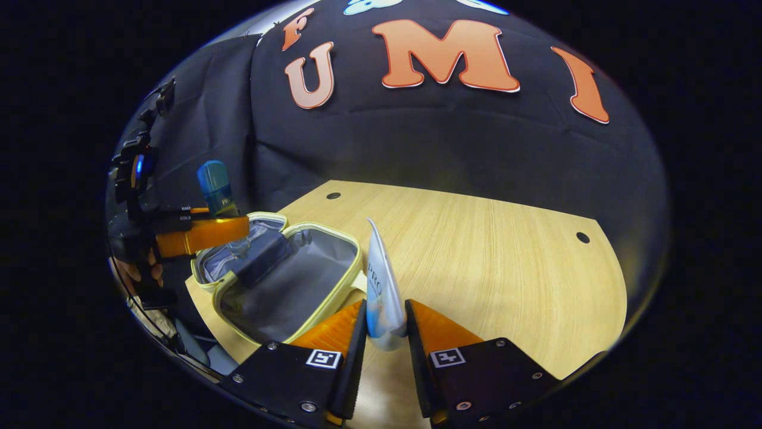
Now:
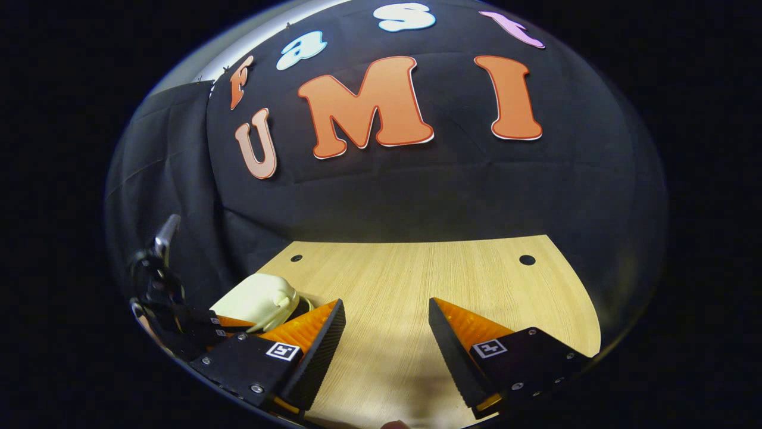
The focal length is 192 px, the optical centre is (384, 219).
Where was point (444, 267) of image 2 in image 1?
[507, 226]
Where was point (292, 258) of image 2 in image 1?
[327, 196]
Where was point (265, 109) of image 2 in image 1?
[330, 43]
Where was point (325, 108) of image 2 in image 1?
[403, 44]
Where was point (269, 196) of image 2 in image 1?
[314, 126]
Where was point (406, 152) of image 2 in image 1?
[488, 97]
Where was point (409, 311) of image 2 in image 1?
[474, 267]
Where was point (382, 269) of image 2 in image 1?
[439, 216]
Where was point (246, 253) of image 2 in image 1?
[274, 190]
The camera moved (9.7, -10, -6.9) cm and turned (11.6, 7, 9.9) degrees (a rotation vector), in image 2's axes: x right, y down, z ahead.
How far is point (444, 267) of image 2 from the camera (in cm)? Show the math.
In image 1: (507, 226)
Lens distortion: too large to triangulate
Depth by eye ≈ 52.8 cm
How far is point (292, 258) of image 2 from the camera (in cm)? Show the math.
In image 1: (327, 196)
Lens distortion: too large to triangulate
Depth by eye ≈ 71.1 cm
